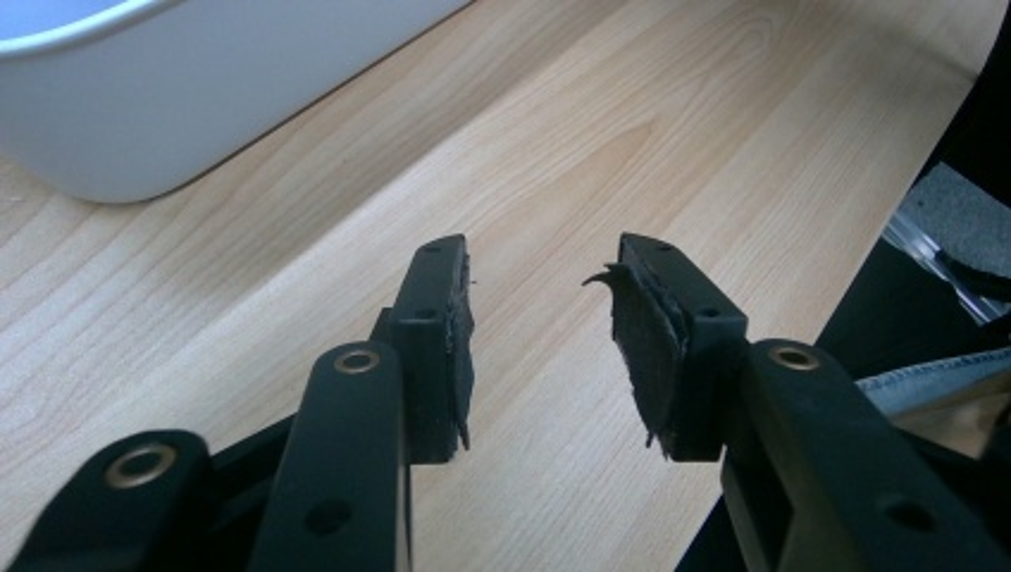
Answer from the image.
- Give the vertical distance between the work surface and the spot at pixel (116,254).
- Approximately 0.0 cm
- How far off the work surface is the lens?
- Approximately 18.6 cm
